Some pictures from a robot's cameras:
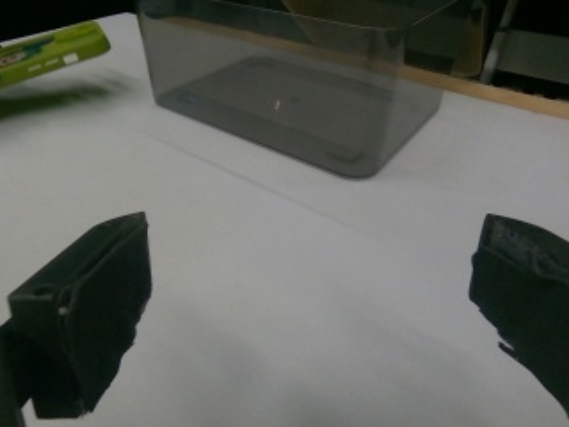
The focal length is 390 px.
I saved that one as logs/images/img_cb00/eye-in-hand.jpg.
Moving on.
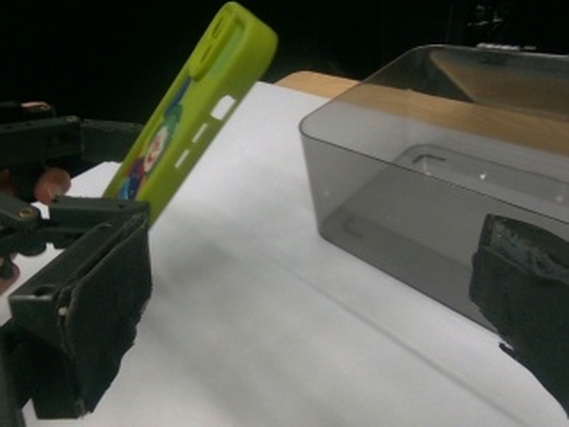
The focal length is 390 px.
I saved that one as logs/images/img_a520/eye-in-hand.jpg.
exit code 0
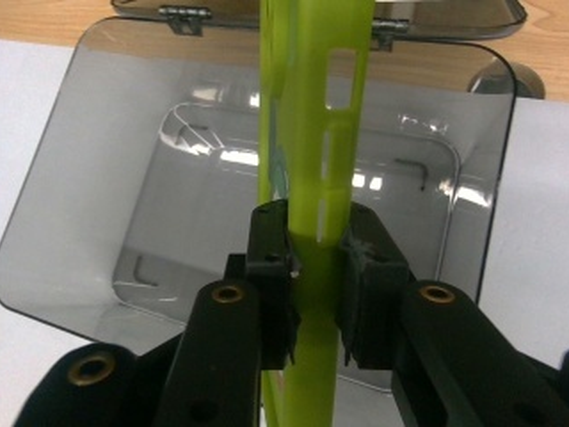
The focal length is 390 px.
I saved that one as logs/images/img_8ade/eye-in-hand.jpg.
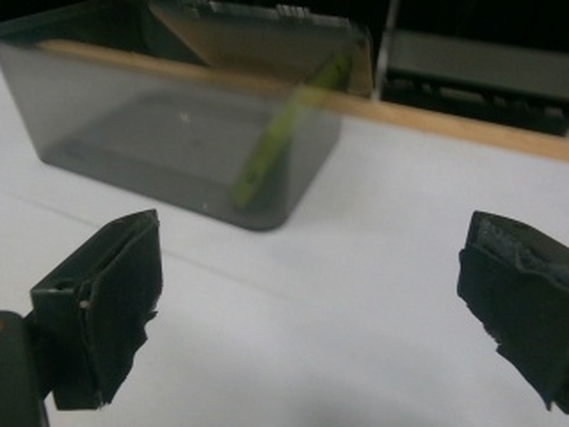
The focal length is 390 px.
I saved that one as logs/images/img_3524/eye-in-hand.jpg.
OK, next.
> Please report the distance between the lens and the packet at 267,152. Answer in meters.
About 0.222 m.
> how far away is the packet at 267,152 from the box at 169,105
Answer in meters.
About 0.064 m.
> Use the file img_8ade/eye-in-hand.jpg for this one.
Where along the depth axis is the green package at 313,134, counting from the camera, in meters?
About 0.077 m.
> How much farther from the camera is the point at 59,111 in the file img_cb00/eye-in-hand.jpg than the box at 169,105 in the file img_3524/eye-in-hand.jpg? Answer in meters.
0.121 m.
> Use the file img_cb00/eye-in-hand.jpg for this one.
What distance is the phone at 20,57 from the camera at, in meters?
About 0.315 m.
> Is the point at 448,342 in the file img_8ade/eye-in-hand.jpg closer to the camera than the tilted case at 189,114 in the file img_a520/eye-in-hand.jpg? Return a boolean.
True
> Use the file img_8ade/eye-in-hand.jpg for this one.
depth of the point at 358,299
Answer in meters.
About 0.076 m.
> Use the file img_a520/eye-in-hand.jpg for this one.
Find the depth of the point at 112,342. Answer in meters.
About 0.073 m.
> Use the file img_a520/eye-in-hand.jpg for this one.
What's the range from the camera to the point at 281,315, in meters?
About 0.271 m.
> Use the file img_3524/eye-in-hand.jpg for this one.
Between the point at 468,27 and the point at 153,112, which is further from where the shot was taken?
The point at 468,27.
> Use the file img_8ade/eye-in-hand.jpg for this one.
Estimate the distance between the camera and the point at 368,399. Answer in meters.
About 0.237 m.
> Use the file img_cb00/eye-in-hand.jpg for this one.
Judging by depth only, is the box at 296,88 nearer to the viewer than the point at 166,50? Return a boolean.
True
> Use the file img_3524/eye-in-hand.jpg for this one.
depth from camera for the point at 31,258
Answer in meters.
About 0.233 m.
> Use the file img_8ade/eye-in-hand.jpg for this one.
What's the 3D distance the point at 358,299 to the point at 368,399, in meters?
About 0.191 m.
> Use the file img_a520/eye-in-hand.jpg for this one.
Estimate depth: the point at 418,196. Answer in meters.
About 0.216 m.
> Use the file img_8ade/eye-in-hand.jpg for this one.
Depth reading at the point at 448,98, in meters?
About 0.267 m.
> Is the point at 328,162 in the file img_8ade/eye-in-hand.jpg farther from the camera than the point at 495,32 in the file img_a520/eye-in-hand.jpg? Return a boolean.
False
